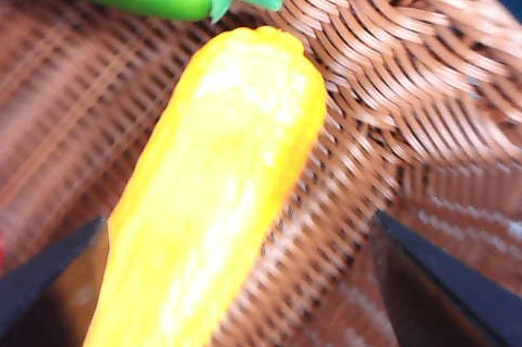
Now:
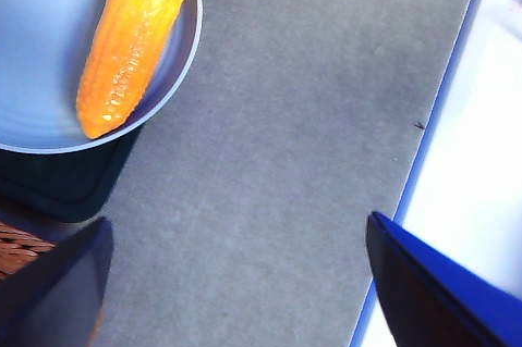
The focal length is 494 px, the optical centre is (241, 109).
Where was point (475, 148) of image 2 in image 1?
out of view
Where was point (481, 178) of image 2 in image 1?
out of view
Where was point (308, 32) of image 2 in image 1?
out of view
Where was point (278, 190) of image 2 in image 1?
out of view
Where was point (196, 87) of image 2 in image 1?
out of view
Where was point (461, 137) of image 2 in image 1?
out of view
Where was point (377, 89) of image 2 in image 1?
out of view
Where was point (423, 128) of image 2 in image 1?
out of view
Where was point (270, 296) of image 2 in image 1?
out of view
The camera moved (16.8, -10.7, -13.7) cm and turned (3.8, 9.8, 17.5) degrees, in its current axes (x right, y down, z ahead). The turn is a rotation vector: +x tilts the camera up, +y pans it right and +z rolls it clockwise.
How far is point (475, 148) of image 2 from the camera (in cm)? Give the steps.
Match in image 1: out of view, so can't triangulate
Depth: about 40.8 cm
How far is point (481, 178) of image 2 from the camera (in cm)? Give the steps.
Match in image 1: out of view, so can't triangulate
Depth: about 40.6 cm
